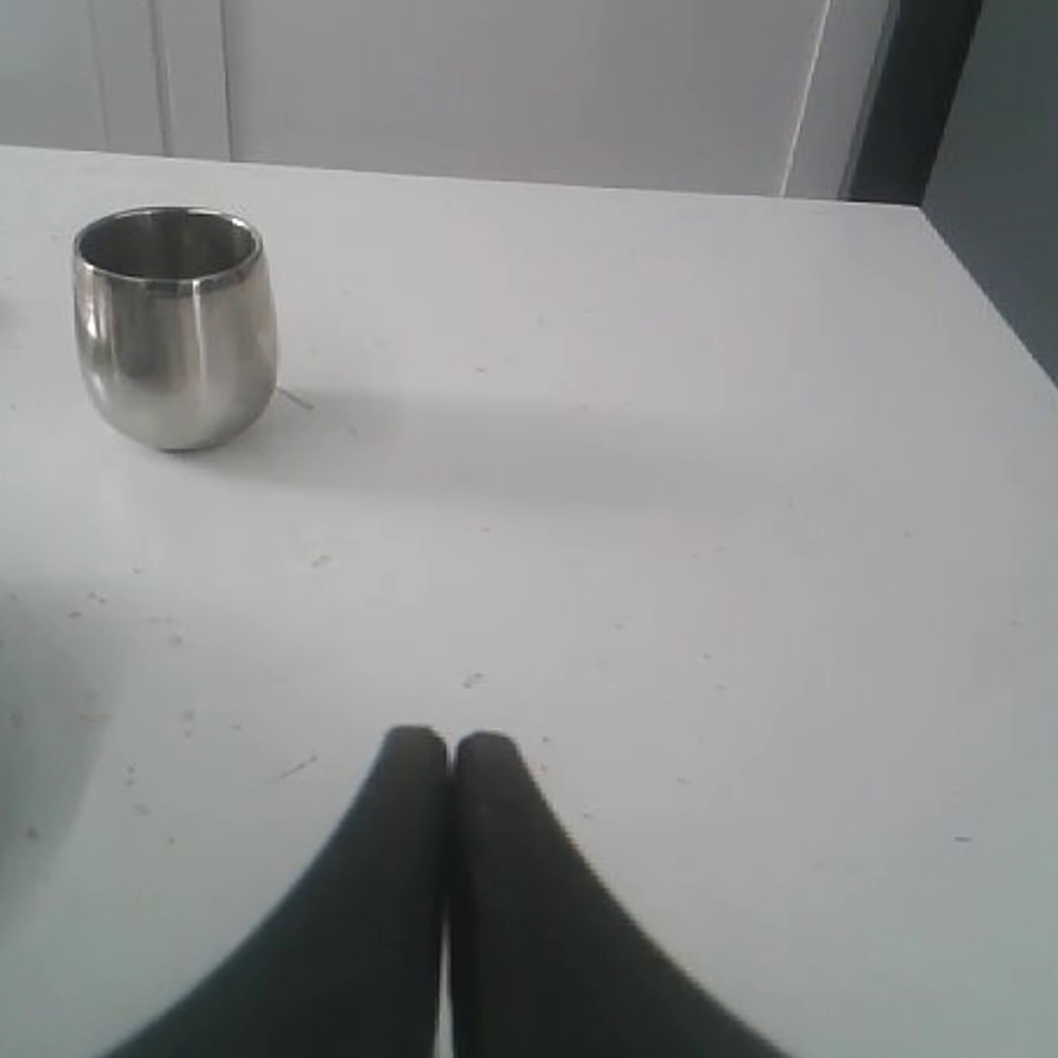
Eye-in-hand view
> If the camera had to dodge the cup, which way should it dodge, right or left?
Right
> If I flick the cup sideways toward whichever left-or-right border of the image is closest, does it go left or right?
Left
